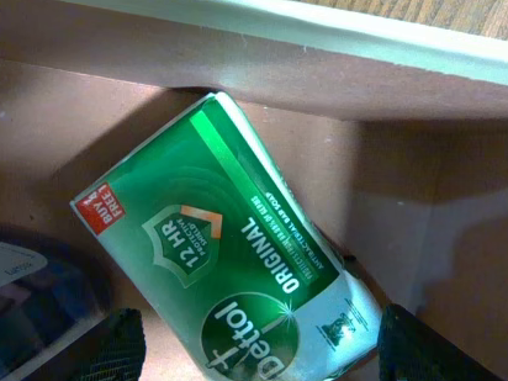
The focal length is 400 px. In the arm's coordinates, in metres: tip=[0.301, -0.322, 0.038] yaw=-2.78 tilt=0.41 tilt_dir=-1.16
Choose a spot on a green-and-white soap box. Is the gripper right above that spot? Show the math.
Green-and-white soap box: at (211, 253)
Going straight down, the gripper lands at: (248, 306)
Gap right in the picture ~ -0.010 m
Gap up in the picture ~ 0.015 m
Picture right, in the arm's axes = (cos(yaw), sin(yaw)) = (cos(-2.78), sin(-2.78)) = (-0.935, -0.354)
Picture up, in the arm's axes = (-sin(yaw), cos(yaw)) = (0.354, -0.935)
Move = gap right * picture right + gap up * picture up = -0.010 * (-0.935, -0.354) + 0.015 * (0.354, -0.935) = (0.015, -0.010) m
New position = tip + move = (0.301, -0.322) + (0.015, -0.010) = (0.316, -0.332) m
Distance to move = sqrt(0.015**2 + (-0.010)**2) = 0.018 m
Lined up (within 0.02 m)? 0.018 < 0.02, so yes
